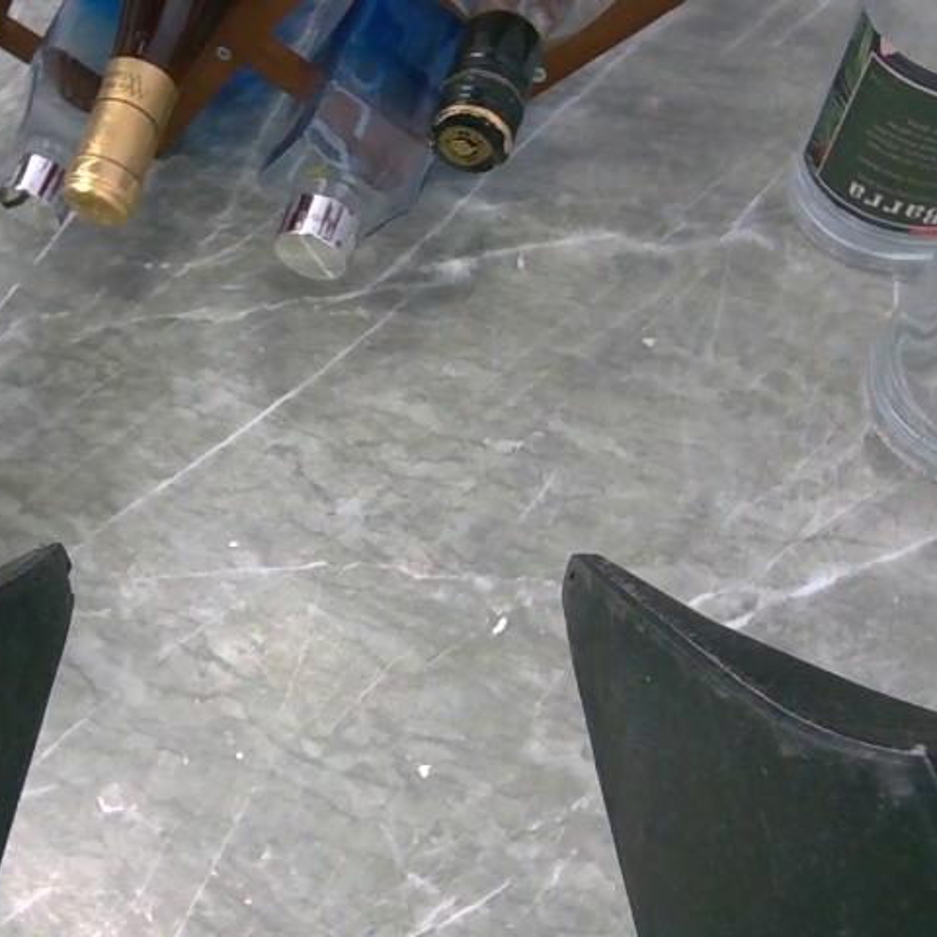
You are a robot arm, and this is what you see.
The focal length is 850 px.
Left or right: which way does the dark bottle at (166, 40) travel to reach the blue bottle at (344, 170) in this shot? Right.
Hey, how would you shift the blue bottle at (344, 170) so it ends up where the dark brown wooden wine rack at (241, 47) is? Use the camera's left/right, up/down and forward/back. Left 2.0 in, then up 3.0 in, then forward 1.7 in.
